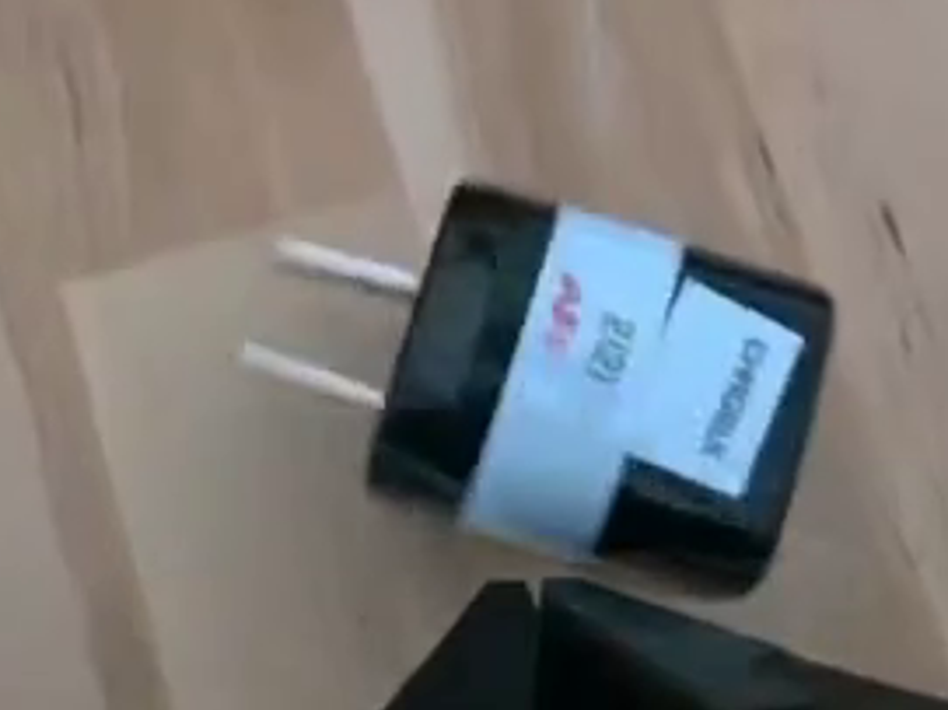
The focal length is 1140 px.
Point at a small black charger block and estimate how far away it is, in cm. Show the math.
Position in the image: (596, 403)
Edge pixels: (486, 535), (580, 212)
Apparent size = sqrt((580 - 486)**2 + (535 - 212)**2) = 336 px
Real size ~ 3.1 cm
Depth = focal length * real size / apparent size = 1140 * 3.1 / 336 = 10.5 cm
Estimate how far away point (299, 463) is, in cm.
13.5
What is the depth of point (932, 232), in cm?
13.7
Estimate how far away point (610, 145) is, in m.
0.14
